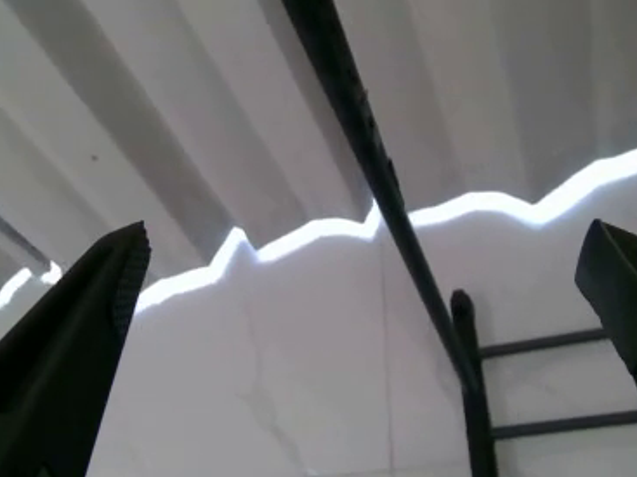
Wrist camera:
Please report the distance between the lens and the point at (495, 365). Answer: Estimated at 0.922 m.
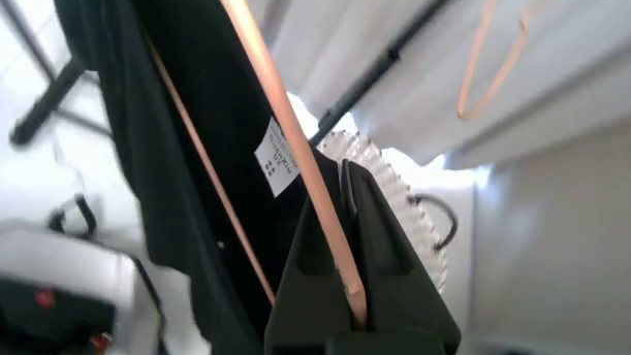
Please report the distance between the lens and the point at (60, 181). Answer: Estimated at 0.908 m.
